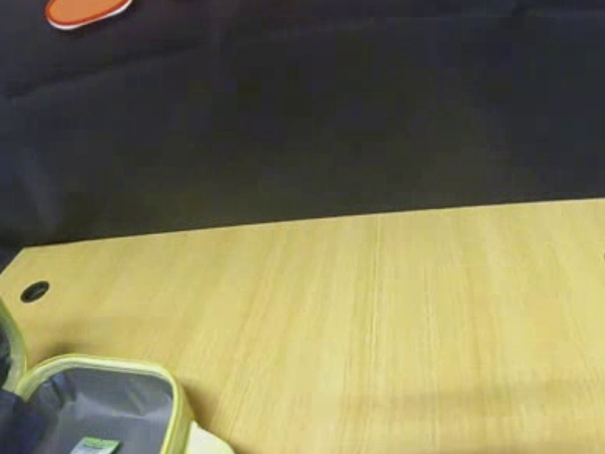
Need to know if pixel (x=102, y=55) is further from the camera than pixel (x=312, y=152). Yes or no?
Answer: no
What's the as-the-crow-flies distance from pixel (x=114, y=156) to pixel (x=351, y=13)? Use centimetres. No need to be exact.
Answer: 39 cm
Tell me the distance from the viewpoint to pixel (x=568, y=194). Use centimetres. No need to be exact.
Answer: 63 cm
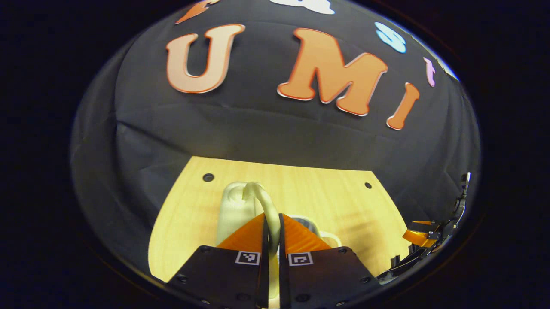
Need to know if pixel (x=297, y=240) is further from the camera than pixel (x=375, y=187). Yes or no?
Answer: no
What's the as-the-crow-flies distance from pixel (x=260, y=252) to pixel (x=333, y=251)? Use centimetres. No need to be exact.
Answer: 4 cm
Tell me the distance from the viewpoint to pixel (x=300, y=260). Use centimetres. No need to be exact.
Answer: 6 cm
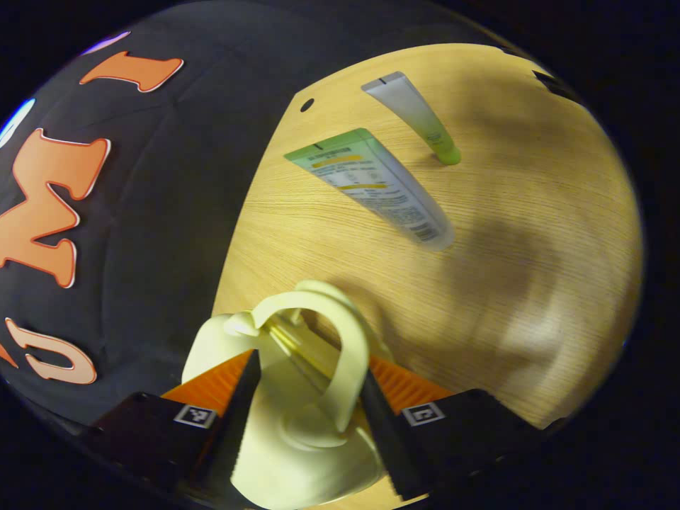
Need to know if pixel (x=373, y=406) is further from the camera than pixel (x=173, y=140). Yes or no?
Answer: no
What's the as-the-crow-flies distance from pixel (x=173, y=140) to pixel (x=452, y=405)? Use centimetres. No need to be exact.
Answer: 61 cm
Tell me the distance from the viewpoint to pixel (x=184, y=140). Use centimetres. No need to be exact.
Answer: 36 cm
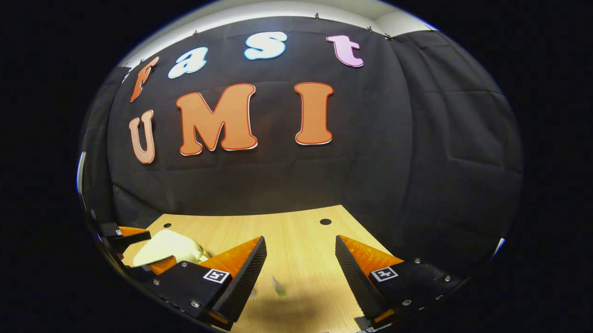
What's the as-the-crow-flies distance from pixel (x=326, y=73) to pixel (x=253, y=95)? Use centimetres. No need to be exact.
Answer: 33 cm
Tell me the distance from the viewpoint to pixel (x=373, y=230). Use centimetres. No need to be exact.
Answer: 78 cm
